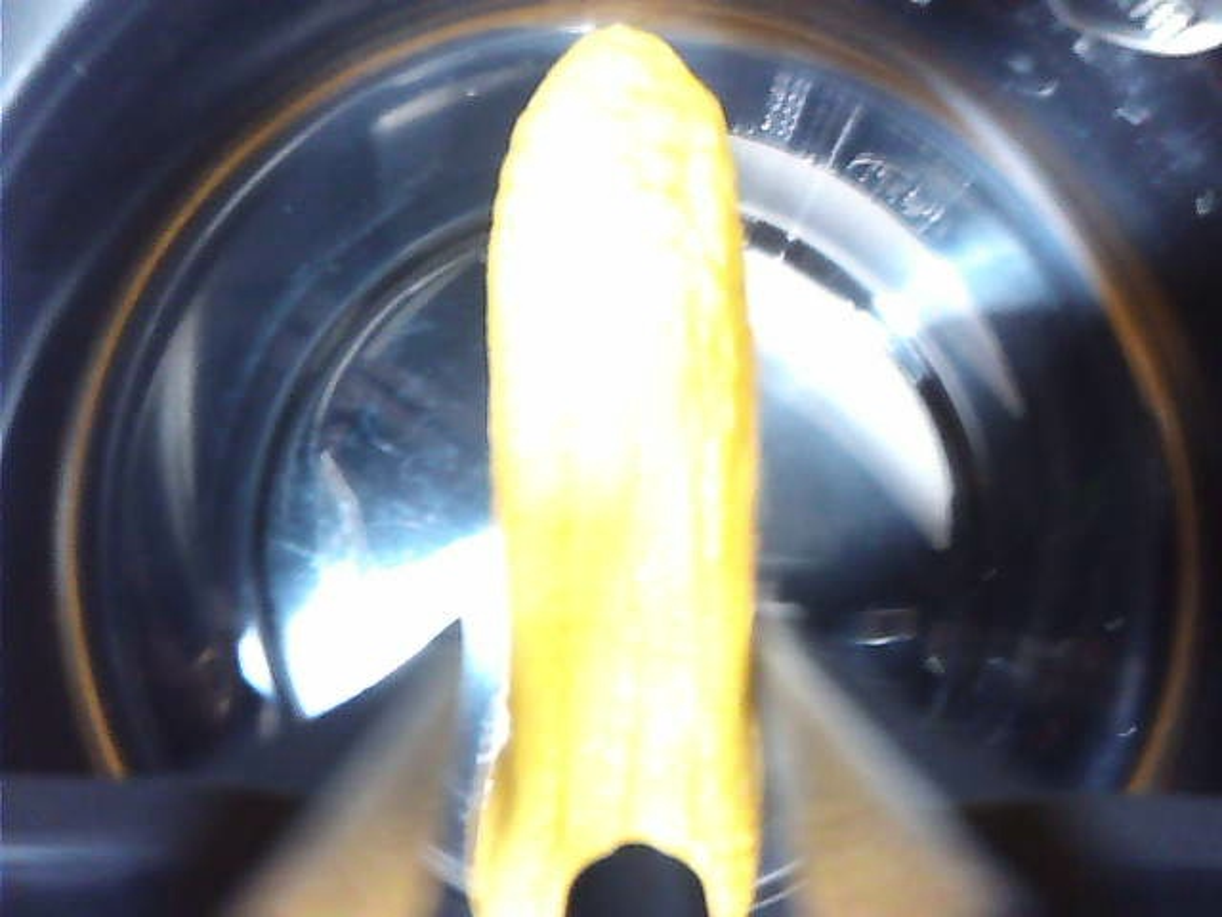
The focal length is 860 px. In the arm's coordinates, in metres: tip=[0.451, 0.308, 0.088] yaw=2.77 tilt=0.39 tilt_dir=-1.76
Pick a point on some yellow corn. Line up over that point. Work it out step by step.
Yellow corn: at (621, 440)
Going straight down, the gripper lands at: (625, 621)
Error right in the image ≈ 0.001 m
Error up in the image ≈ 0.027 m
Image right, in the arm's axes = (cos(yaw), sin(yaw)) = (cos(2.77), sin(2.77)) = (-0.932, 0.363)
Image up, in the arm's axes = (-sin(yaw), cos(yaw)) = (-0.363, -0.932)
Move = error right · image right + error up · image up = 0.001 · (-0.932, 0.363) + 0.027 · (-0.363, -0.932) = (-0.011, -0.025) m
Goal = tip + move = (0.451, 0.308) + (-0.011, -0.025) = (0.440, 0.283) m
Distance to move = √((-0.011)² + (-0.025)²) = 0.027 m
Lined up before the move (within 0.02 m)? 0.027 ≥ 0.02, so no
